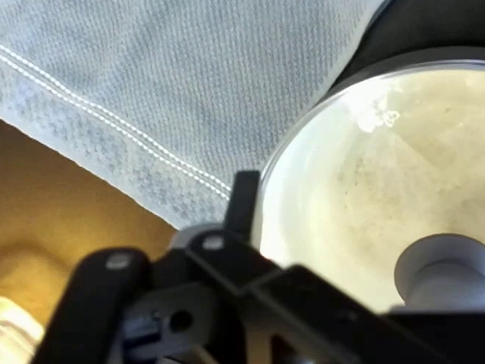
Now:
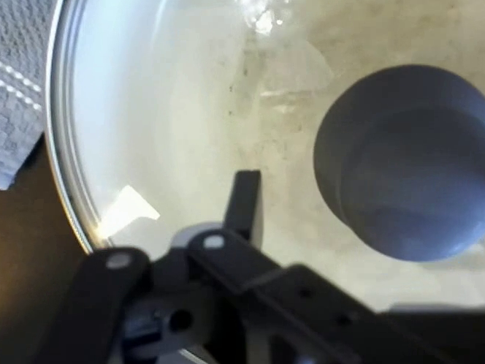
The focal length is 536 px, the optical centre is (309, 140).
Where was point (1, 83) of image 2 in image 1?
[207, 185]
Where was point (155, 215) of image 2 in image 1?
hidden
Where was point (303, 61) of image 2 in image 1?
[394, 178]
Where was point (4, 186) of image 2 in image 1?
hidden
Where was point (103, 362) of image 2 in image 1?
on the gripper
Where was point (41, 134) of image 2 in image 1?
hidden
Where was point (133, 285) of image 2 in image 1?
on the gripper
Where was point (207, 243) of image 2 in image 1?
on the gripper
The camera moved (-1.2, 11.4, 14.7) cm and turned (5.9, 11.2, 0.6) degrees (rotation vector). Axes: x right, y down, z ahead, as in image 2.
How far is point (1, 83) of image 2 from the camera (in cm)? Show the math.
Same point in image 1: (207, 185)
Lens distortion: small
Without the rotation = (207, 185) rotated by (-5.9, -11.2, -0.6) degrees = (91, 248)
Parallax in y = 248 - 83 = 165 px
Pixels from centre = 248 - 140 = 108 px
Depth = (focal length * move down - pixels from centre * move ahead) / parallax = (536 * 11.4 - 108 * 14.7) / 165 = (6110.4 - 1587.6) / 165 = 4522.8 / 165 = 27.4 cm
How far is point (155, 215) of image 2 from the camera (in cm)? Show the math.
Same point in image 1: hidden, so can't triangulate
Depth ≈ 28.7 cm
